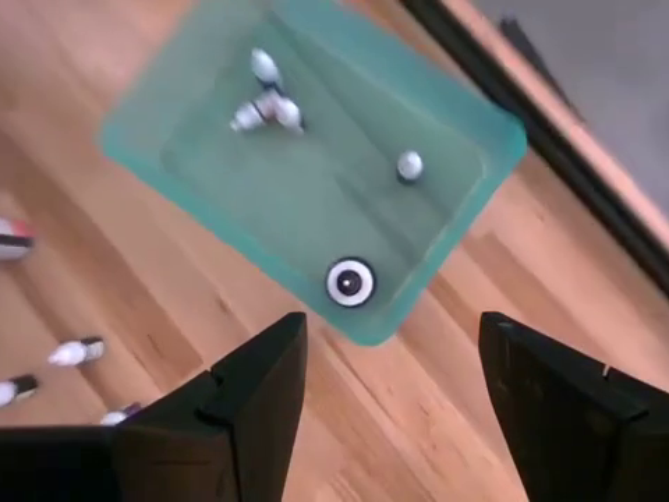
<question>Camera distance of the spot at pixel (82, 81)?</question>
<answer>about 40.2 cm</answer>
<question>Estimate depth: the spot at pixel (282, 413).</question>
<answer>about 8.3 cm</answer>
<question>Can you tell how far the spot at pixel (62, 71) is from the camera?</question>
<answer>about 40.4 cm</answer>
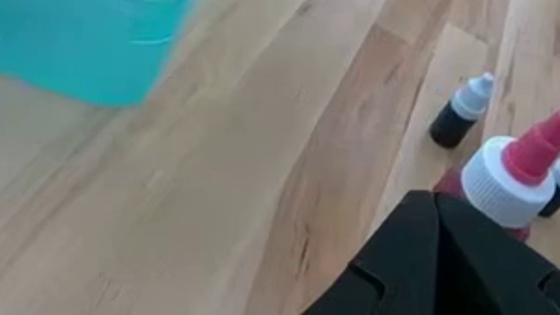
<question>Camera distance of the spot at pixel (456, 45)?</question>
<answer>about 39.1 cm</answer>
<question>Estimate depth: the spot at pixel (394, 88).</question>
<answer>about 34.0 cm</answer>
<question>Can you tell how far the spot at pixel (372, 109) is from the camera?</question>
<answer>about 32.3 cm</answer>
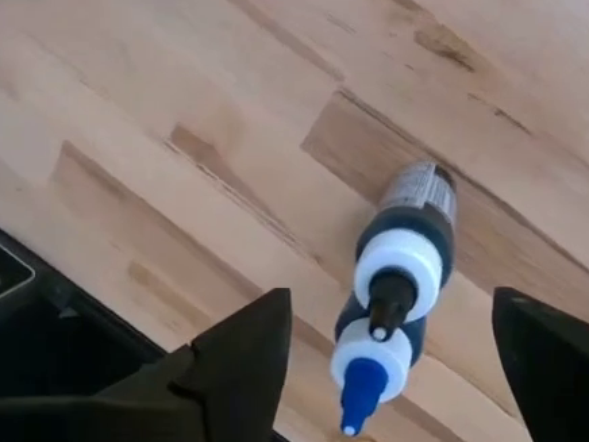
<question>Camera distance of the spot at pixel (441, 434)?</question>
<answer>about 25.9 cm</answer>
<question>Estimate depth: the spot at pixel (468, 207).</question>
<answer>about 20.7 cm</answer>
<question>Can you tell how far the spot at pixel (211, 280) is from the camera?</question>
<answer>about 27.9 cm</answer>
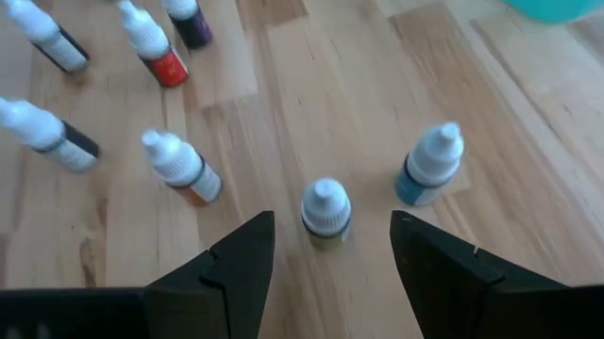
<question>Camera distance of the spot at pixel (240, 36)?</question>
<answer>about 19.5 cm</answer>
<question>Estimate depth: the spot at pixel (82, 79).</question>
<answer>about 19.0 cm</answer>
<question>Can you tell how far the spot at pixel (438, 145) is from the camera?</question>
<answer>about 10.1 cm</answer>
